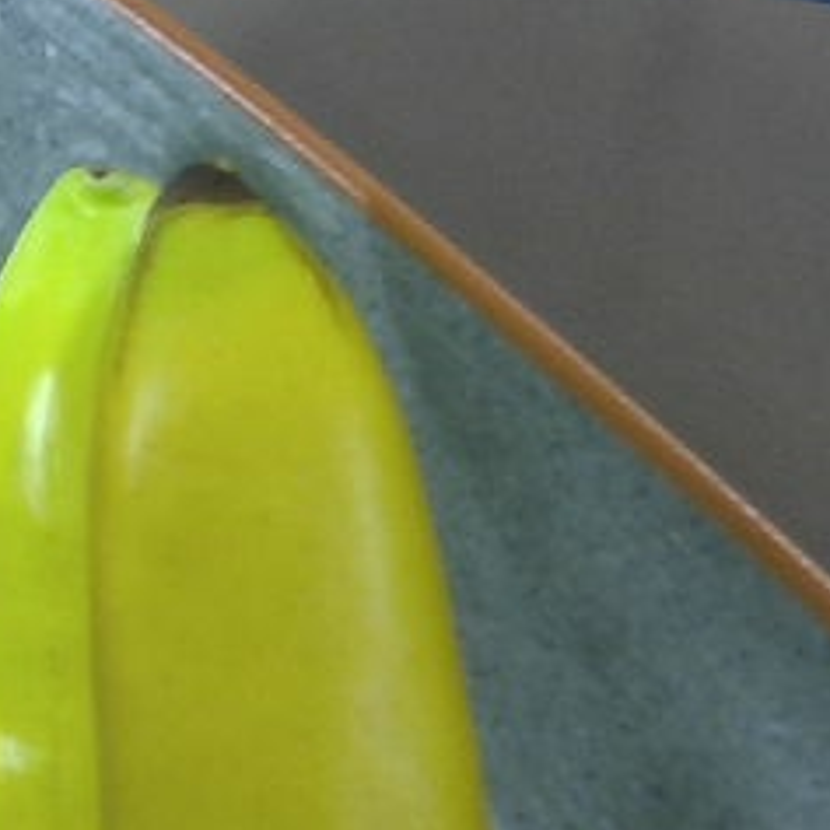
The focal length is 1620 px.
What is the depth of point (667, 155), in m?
0.244
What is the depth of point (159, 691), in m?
0.146
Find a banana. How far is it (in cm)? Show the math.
Pixel: (292, 765)
Edge pixels: (91, 600), (441, 583)
Size in the image = sqrt((441 - 91)^2 + (600 - 583)^2) = 350 px
True size ≈ 3.3 cm
Depth = focal length * true size / size in the image = 1620 * 3.3 / 350 = 15.3 cm
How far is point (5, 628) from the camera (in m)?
0.182
